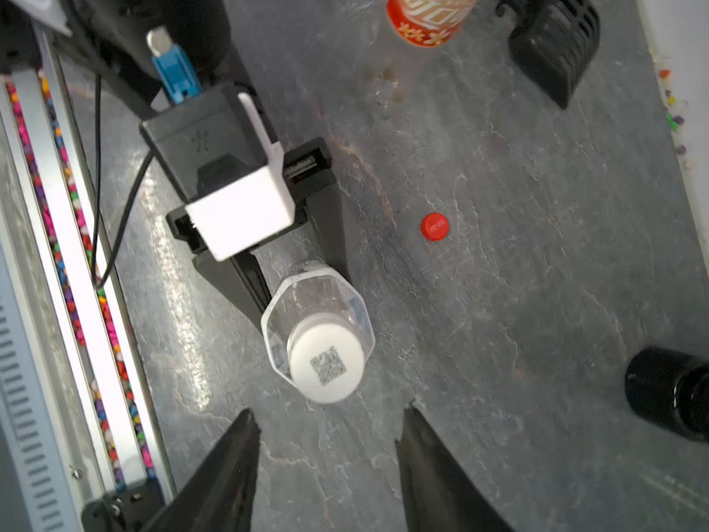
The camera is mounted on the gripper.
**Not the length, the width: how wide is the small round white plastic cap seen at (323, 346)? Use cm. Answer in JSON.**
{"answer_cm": 2.9}

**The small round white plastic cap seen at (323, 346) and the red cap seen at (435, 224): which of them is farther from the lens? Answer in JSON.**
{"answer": "red cap"}

